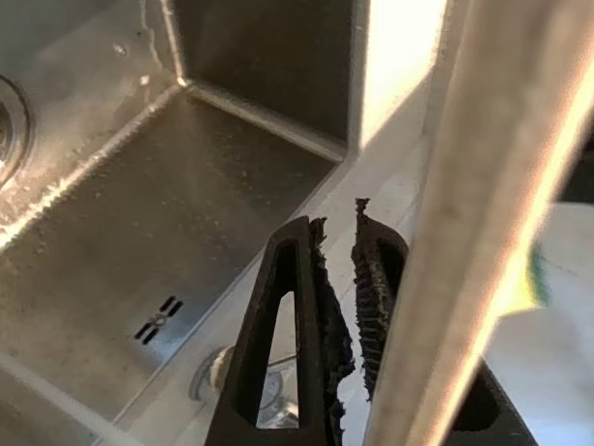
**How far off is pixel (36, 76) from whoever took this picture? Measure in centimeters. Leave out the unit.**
52.2

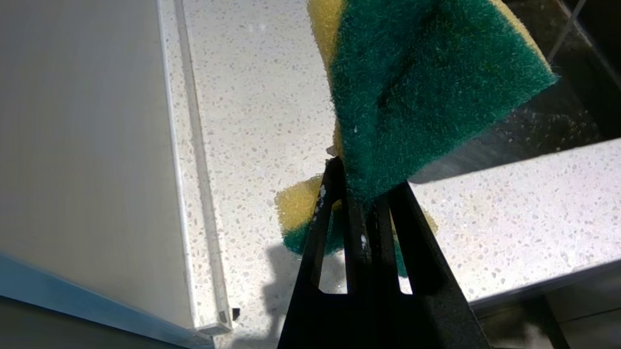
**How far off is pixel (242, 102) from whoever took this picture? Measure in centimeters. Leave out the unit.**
37.6

